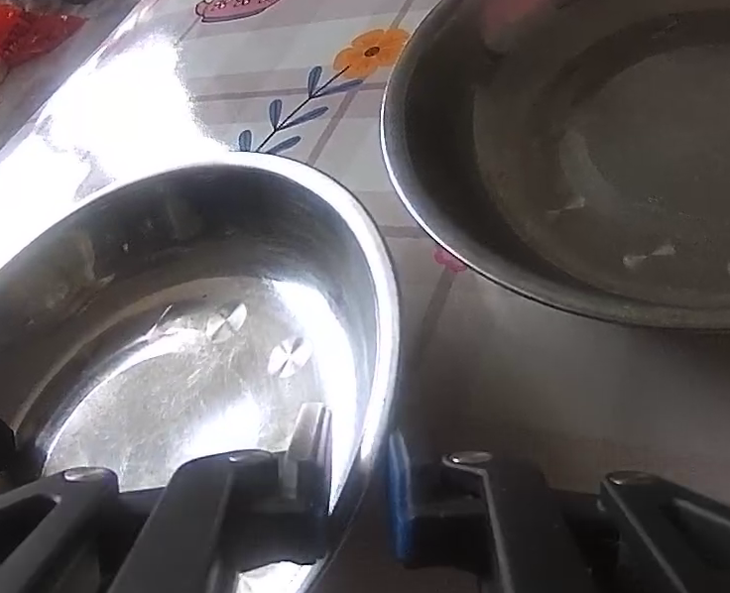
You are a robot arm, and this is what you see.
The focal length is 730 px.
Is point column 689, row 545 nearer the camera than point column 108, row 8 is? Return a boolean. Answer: true
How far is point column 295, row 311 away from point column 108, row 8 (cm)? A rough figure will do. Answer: 209 cm
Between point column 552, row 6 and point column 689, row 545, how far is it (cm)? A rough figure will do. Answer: 22 cm
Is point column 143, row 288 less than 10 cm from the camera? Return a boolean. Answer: false
